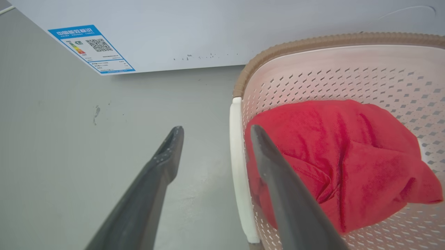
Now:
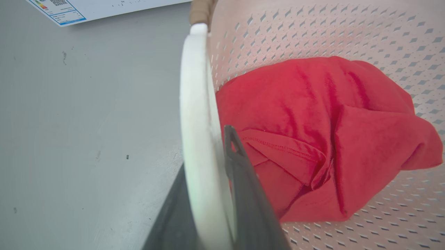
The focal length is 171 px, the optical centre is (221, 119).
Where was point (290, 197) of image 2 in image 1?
out of view
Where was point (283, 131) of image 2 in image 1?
moved
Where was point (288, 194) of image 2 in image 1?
out of view
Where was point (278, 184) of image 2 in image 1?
out of view
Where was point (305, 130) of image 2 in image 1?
moved
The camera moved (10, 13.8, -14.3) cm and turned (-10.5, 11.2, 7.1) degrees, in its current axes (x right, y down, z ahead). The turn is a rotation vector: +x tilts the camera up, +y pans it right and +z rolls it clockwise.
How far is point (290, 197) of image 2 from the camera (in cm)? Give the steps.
Same point in image 1: out of view, so can't triangulate
Estimated depth ≈ 21.6 cm
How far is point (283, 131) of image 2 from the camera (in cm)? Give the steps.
Same point in image 1: it moved, so can't triangulate
Estimated depth ≈ 22.1 cm
